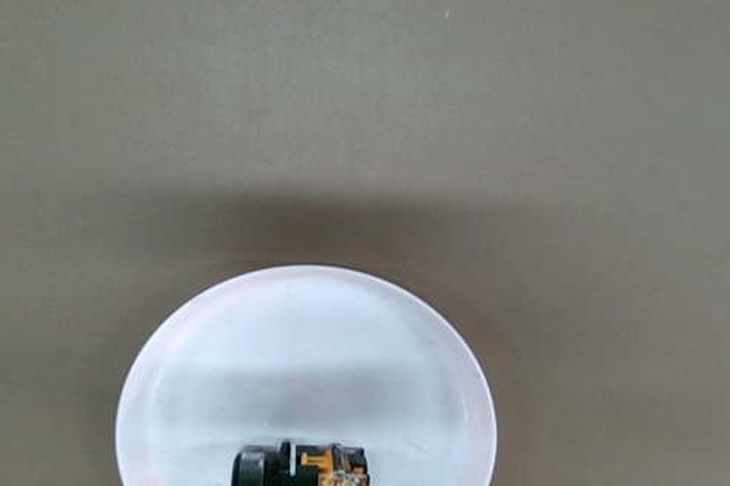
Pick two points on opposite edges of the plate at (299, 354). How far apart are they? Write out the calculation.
True size ≈ 18.4 cm
Opposite edges: (116, 436), (495, 436)
Apparent size = 495 − 116 = 379 px
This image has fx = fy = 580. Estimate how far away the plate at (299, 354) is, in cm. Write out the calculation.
Depth = focal length × true size ÷ apparent size = 580 × 18.4 ÷ 379 = 28.2 cm
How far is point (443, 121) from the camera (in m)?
0.26
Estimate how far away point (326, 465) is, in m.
0.28
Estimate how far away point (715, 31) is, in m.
0.26
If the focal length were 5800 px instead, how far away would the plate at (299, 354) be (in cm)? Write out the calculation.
Depth = focal length × true size ÷ apparent size = 5800 × 18.4 ÷ 379 = 281.6 cm
